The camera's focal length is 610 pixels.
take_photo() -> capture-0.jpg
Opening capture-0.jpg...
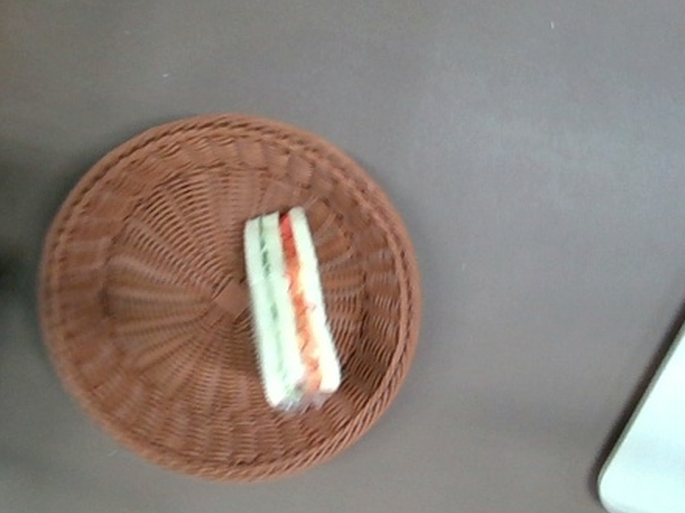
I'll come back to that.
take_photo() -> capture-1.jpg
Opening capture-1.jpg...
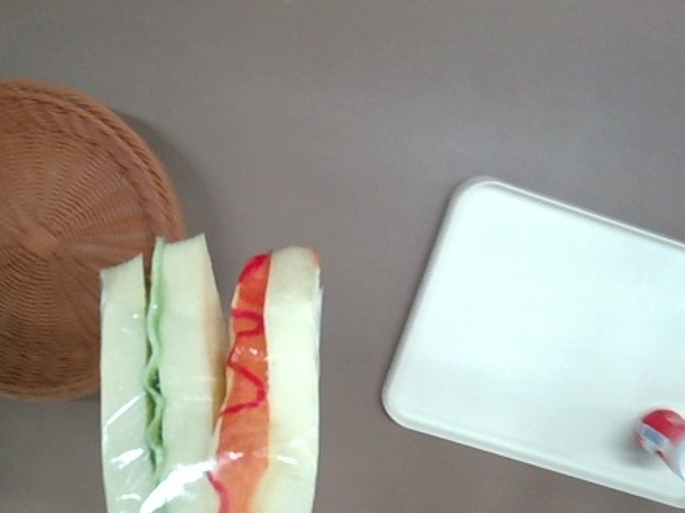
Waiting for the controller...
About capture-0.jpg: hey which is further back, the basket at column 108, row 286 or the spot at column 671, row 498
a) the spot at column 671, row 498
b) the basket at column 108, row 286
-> a) the spot at column 671, row 498
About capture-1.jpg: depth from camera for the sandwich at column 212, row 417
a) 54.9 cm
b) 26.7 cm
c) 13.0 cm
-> c) 13.0 cm
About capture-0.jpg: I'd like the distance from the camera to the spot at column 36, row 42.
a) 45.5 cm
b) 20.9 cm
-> a) 45.5 cm
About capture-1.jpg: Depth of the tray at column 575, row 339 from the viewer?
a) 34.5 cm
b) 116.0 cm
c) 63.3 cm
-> c) 63.3 cm
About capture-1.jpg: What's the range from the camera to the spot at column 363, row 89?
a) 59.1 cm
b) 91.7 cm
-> a) 59.1 cm
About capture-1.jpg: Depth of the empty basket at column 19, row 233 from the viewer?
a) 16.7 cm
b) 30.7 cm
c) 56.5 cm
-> c) 56.5 cm
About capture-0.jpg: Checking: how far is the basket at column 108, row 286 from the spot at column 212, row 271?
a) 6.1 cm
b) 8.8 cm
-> b) 8.8 cm
